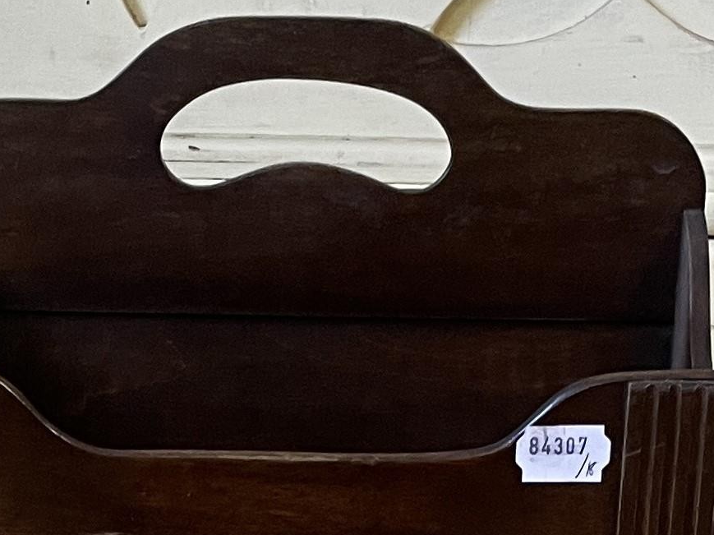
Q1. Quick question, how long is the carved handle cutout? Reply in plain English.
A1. Roughly 0.14m.

